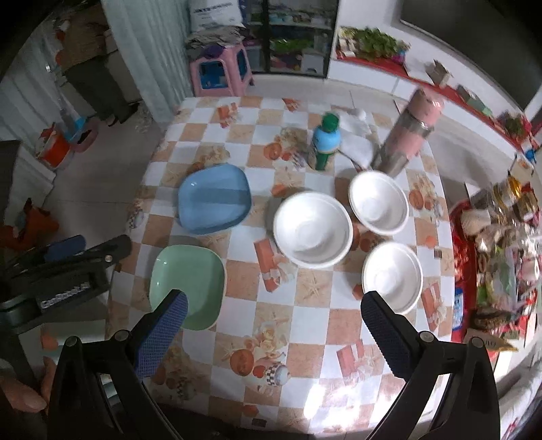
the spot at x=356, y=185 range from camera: 0.362 meters
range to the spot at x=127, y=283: 0.338 meters
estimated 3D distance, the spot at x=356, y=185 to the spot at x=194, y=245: 0.310 meters
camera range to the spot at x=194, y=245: 0.339 meters
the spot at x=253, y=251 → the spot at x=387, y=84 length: 1.715 meters
